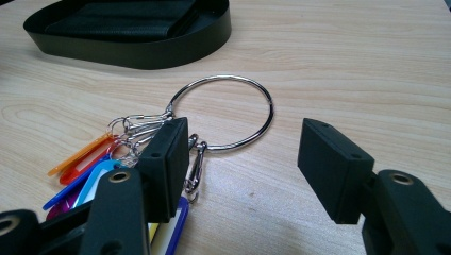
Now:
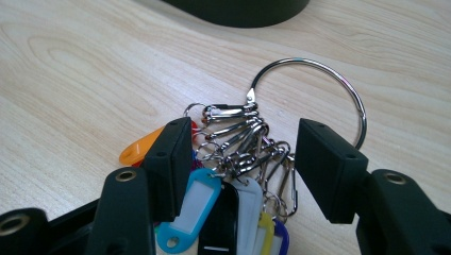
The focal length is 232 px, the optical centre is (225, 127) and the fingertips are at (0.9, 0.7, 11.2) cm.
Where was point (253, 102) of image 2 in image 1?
[170, 110]
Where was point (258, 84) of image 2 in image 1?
[180, 100]
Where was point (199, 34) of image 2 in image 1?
[136, 78]
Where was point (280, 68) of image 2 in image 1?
[200, 86]
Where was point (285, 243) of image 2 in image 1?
[182, 212]
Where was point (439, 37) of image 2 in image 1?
[338, 39]
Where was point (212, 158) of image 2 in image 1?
[127, 158]
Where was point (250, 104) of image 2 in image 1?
[167, 113]
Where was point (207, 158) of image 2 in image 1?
[123, 158]
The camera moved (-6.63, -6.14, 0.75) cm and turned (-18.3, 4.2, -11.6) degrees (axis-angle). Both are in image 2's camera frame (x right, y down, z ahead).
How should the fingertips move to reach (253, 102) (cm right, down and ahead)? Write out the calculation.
Same point in image 1: (170, 110)
Lens distortion: small
Without the rotation = (170, 110) rotated by (18.3, -4.2, 11.6) degrees = (159, 16)
Parallax in x = 159 - 253 = -94 px
Pixels from centre = 159 - 225 = -66 px
Depth = (focal length * move right - pixels from centre * move ahead) / parallax = (232 * (-6.63) - (-66) * 0.75) / (-94) = (-1538.16 - (-49.5)) / (-94) = -1488.66 / (-94) = 15.8 cm
Right of the camera = (x - centre x) * depth / focal length = (253 - 225) * 15.8 / 232 = 1.9 cm
Down from the camera = (y - centre y) * depth / focal length = (102 - 127) * 15.8 / 232 = -1.7 cm
Offset = (right, down, depth) - fingertips = (1.9, -1.7, 15.8) - (0.9, 0.7, 11.2) = (1.0, -2.4, 4.6) cm
Between the fingers? no
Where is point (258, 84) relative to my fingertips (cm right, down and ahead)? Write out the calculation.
Same point in image 1: (180, 100)
Lens distortion: small
Without the rotation = (180, 100) rotated by (18.3, -4.2, 11.6) degrees = (172, 6)
Parallax in x = 172 - 258 = -86 px
Pixels from centre = 172 - 225 = -53 px
Depth = (focal length * move right - pixels from centre * move ahead) / parallax = (232 * (-6.63) - (-53) * 0.75) / (-86) = (-1538.16 - (-39.75)) / (-86) = -1498.41 / (-86) = 17.4 cm
Right of the camera = (x - centre x) * depth / focal length = (258 - 225) * 17.4 / 232 = 2.5 cm
Down from the camera = (y - centre y) * depth / focal length = (84 - 127) * 17.4 / 232 = -3.2 cm
Offset = (right, down, depth) - fingertips = (2.5, -3.2, 17.4) - (0.9, 0.7, 11.2) = (1.6, -3.9, 6.2) cm
Between the fingers? no
